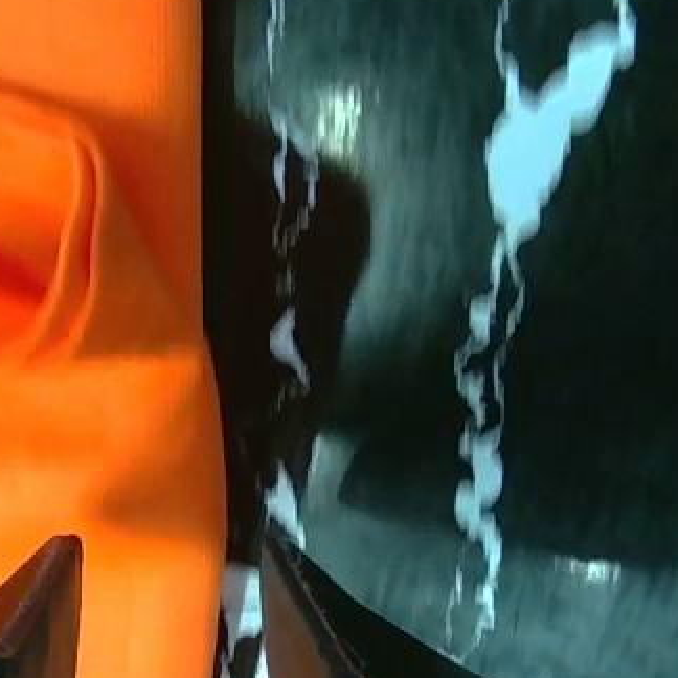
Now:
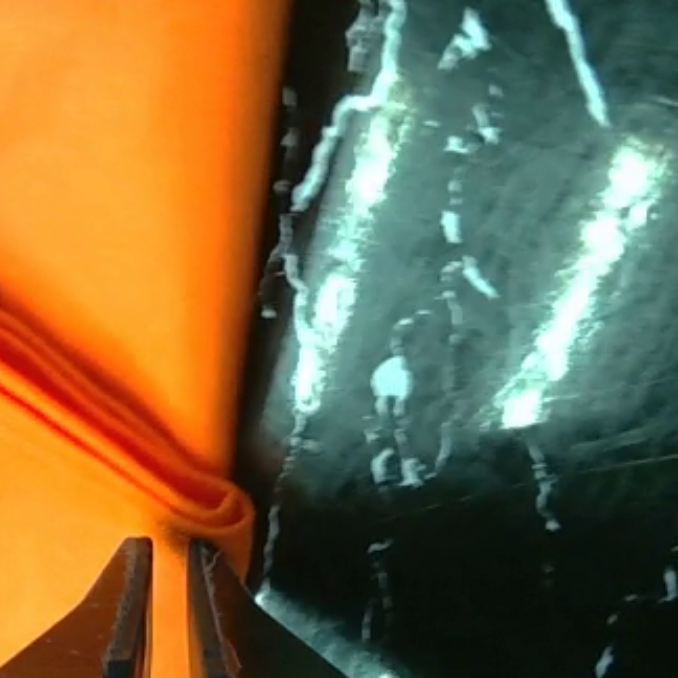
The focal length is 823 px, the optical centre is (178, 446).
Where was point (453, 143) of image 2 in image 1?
out of view
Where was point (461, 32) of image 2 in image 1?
out of view
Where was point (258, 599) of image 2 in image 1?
on the gripper
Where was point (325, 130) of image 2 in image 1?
out of view
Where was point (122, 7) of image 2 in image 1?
out of view
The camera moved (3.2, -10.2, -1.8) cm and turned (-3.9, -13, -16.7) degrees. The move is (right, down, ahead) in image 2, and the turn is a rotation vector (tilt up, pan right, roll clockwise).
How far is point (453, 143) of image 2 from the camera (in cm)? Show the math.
Match in image 1: out of view, so can't triangulate
Depth by eye ≈ 9.5 cm
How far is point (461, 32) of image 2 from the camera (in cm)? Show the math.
Match in image 1: out of view, so can't triangulate
Depth by eye ≈ 9.0 cm
